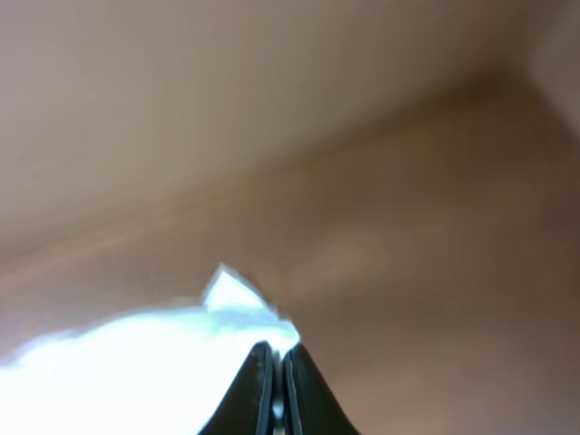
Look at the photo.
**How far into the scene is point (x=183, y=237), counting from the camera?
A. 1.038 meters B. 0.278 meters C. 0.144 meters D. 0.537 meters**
D

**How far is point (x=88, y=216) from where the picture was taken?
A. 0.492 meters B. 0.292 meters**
A

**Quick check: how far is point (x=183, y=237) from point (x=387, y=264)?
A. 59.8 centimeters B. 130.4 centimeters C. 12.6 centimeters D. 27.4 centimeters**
D

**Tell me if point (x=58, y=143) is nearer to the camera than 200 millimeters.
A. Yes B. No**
B

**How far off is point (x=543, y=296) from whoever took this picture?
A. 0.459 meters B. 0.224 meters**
A

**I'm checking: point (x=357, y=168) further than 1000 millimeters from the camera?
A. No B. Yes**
A

